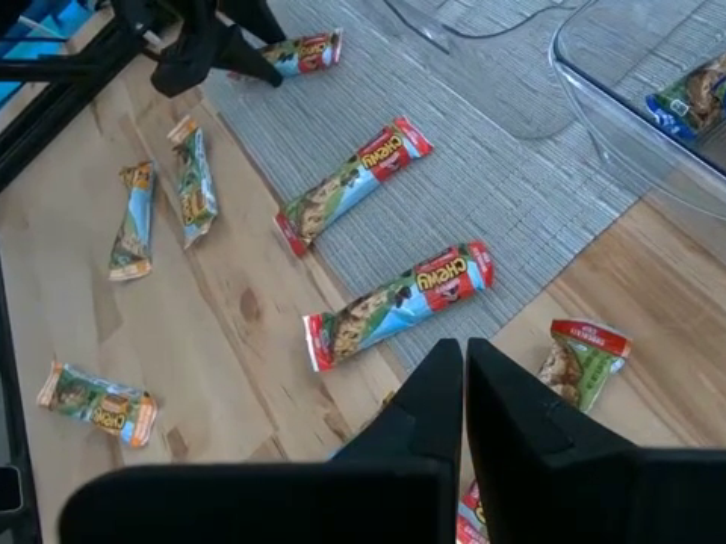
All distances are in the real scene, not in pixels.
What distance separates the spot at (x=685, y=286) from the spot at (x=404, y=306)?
15.9 cm.

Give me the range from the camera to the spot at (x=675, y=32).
29.7 cm.

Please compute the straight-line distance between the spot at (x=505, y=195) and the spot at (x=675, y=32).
15.3 cm.

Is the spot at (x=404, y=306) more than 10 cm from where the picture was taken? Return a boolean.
True

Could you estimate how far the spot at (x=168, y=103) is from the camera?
57.5 cm.

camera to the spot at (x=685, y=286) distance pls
24.3 cm.

